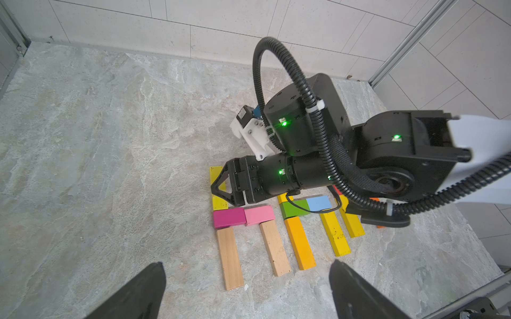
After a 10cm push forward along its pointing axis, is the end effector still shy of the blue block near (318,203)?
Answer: Yes
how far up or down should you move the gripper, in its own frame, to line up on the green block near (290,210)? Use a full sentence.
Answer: The gripper's vertical error to the green block near (290,210), expressed in its own frame, is 15.6cm down.
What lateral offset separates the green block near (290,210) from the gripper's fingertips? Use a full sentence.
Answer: The TCP must translate sideways to align with the green block near (290,210), by 8.8cm to the right.
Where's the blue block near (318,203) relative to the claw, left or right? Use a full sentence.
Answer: Relative to the gripper, the blue block near (318,203) is on the right.
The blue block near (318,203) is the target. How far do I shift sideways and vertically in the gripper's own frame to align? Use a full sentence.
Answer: The alignment correction needed for the blue block near (318,203) in the gripper's frame is 15.7cm to the right and 15.9cm down.
